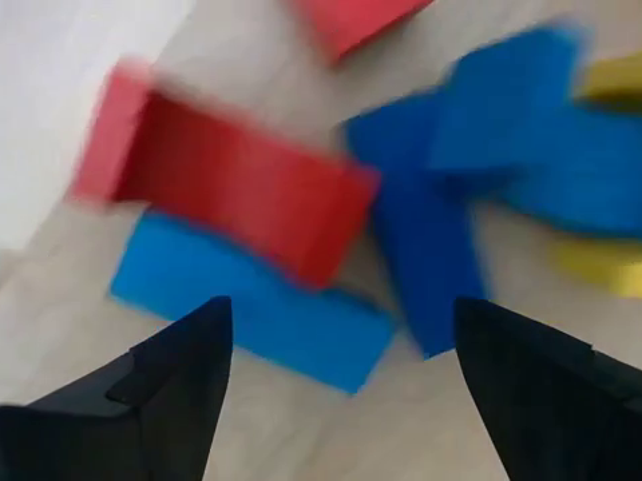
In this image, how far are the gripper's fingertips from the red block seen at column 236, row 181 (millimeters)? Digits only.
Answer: 43
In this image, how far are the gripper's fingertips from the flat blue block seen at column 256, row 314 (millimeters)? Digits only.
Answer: 22
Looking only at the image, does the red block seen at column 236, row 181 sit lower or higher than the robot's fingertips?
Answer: higher
